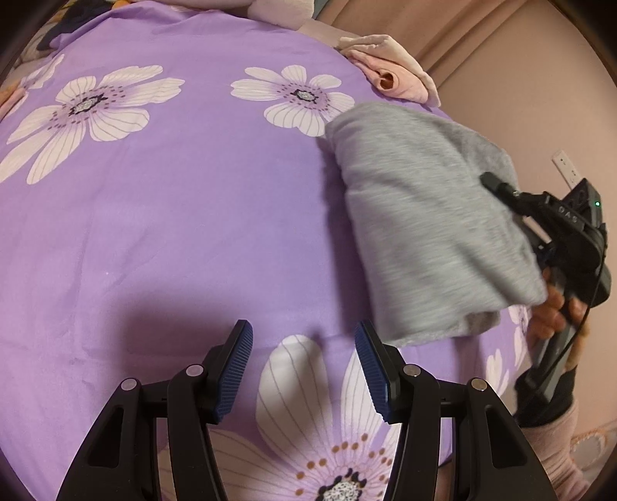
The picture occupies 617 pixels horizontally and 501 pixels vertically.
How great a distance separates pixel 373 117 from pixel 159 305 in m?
0.226

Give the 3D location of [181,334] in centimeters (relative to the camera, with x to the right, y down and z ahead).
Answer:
(-6.9, 3.8, 11.4)

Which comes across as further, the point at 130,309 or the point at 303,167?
the point at 303,167

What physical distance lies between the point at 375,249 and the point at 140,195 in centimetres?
17.0

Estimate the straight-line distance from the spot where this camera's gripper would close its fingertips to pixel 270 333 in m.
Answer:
0.024

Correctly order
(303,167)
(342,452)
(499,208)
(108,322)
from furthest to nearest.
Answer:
(303,167) → (499,208) → (342,452) → (108,322)

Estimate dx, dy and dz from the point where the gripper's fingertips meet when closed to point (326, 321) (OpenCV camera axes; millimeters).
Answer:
(13, 4, 30)

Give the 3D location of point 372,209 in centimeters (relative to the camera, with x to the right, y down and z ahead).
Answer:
(4.6, -3.9, 16.1)

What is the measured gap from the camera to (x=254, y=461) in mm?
102

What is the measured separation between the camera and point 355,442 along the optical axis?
0.441 ft

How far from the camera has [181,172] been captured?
0.156 metres

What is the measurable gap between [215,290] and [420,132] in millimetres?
215

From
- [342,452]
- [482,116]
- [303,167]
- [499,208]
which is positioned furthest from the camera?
[482,116]

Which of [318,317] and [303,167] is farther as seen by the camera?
[303,167]

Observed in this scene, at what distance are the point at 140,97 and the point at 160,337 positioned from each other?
0.275 metres

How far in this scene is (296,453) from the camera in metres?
0.115

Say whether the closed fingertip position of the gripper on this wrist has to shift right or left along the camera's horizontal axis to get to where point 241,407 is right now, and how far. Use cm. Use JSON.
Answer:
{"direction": "left", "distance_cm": 3.8}

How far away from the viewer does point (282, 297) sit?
15.3 cm

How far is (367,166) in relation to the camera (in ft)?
0.554

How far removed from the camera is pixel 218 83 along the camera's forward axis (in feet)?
0.810

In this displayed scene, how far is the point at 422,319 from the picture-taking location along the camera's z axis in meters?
0.138

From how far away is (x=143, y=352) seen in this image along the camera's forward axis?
0.329 ft

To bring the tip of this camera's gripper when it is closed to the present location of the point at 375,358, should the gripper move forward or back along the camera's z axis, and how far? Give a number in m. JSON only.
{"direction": "back", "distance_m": 0.046}

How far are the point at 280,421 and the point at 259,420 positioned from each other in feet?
0.045

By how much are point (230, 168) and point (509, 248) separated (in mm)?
238

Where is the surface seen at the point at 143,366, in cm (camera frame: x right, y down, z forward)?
(-9.0, 5.6, 9.9)
